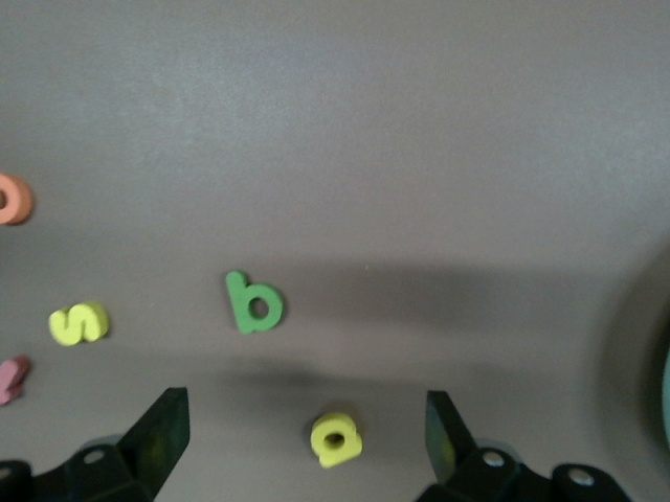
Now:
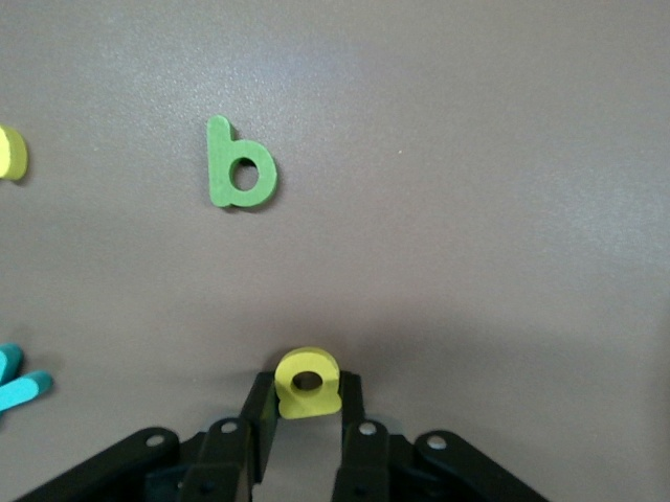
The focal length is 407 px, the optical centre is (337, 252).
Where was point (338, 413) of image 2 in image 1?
[361, 456]
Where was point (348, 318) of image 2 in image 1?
[352, 390]
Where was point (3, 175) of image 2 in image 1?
[96, 339]
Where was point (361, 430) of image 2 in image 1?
on the gripper
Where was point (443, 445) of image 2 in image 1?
on the gripper
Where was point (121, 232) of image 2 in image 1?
[181, 358]
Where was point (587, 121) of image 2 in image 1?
[506, 218]
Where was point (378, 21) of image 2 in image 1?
[335, 175]
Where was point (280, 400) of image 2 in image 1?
[318, 456]
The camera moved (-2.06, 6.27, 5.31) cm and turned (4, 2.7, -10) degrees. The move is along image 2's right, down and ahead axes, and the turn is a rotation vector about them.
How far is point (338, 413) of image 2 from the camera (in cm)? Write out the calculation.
Same point in image 1: (361, 456)
Lens distortion: small
With the camera's turn undone = (361, 456) rotated by (-4, -2.7, 10) degrees = (303, 492)
Parallax in y = 492 − 413 = 79 px
Pixels from centre = 492 − 252 = 240 px
Depth = (focal length × move down − pixels from centre × move ahead) / parallax = (407 × 6.27 − 240 × 5.31) / 79 = (2551.89 − 1274.4) / 79 = 1277.49 / 79 = 16.2 cm
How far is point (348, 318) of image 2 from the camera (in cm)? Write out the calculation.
Same point in image 1: (352, 390)
Lens distortion: small
With the camera's turn undone = (352, 390) rotated by (-4, -2.7, 10) degrees = (306, 421)
Parallax in y = 421 − 318 = 103 px
Pixels from centre = 421 − 252 = 169 px
Depth = (focal length × move down − pixels from centre × move ahead) / parallax = (407 × 6.27 − 169 × 5.31) / 103 = (2551.89 − 897.39) / 103 = 1654.5 / 103 = 16.1 cm
